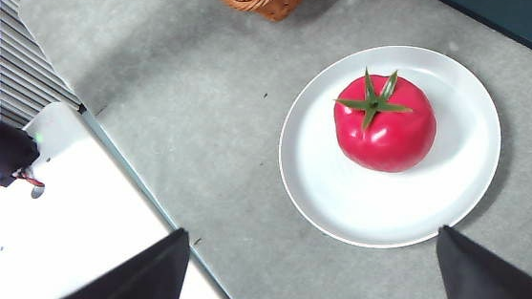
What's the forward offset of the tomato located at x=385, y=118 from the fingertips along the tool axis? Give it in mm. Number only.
198
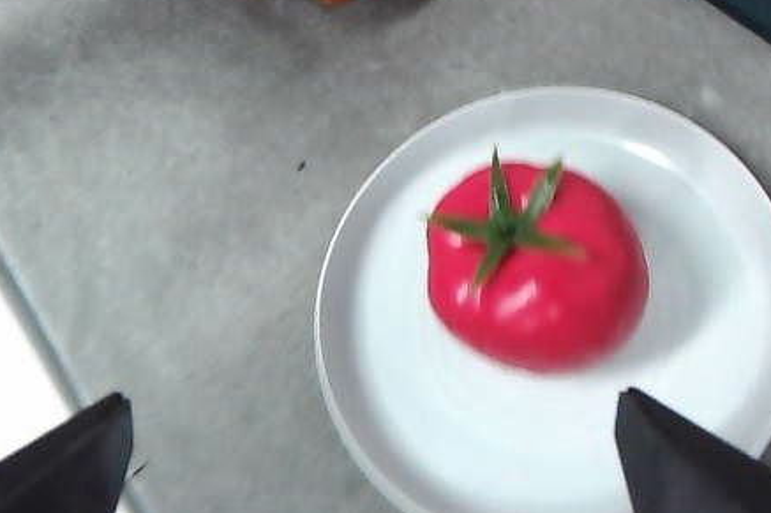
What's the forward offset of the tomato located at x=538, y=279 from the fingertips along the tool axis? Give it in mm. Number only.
137
